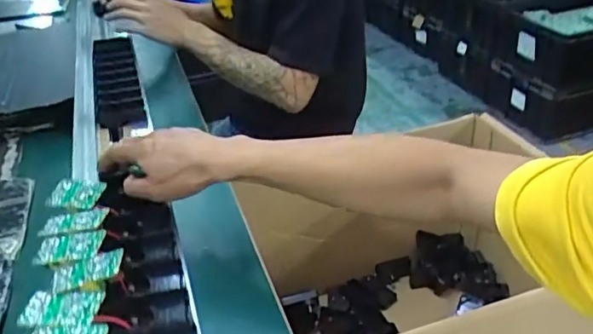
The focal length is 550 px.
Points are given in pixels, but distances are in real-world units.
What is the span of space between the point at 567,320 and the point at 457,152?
266 millimetres

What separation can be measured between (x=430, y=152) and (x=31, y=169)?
602 millimetres

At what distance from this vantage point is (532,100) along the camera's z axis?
7.482ft

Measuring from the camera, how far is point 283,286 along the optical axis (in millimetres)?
1040

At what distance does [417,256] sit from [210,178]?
0.638 m

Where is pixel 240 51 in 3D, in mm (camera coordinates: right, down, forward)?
(-103, -213, 1020)

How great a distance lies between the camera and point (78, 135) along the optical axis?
0.790m

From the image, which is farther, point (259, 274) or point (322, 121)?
point (322, 121)

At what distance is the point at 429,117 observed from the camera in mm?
2726

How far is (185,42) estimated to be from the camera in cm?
104.1

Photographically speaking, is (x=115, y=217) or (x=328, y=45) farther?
(x=328, y=45)

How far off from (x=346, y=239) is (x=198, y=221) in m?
0.437

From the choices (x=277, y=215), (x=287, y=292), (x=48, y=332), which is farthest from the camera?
(x=287, y=292)

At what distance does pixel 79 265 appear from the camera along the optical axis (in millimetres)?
497

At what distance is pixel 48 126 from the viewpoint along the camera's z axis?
38.06 inches

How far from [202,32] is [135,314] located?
677 mm

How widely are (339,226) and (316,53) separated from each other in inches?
13.08

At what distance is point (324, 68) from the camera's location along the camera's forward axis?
102.6 centimetres

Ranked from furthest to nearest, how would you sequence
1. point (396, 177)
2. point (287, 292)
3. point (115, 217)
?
point (287, 292) > point (115, 217) > point (396, 177)

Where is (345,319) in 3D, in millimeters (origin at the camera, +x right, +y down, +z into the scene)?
(90, 279, 1010)

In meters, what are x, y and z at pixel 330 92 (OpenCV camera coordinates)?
(0.067, -0.148, 1.100)

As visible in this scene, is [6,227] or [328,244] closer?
[6,227]

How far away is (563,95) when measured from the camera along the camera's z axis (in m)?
2.195
